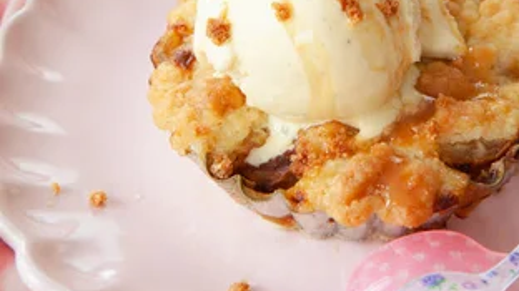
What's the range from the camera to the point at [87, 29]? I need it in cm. 52
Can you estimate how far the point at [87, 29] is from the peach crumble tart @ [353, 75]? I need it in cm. 10
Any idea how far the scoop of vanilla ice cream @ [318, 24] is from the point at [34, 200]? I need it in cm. 8
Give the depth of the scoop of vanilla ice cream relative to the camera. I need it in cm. 45
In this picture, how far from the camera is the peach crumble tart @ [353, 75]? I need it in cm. 45
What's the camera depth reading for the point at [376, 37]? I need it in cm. 45
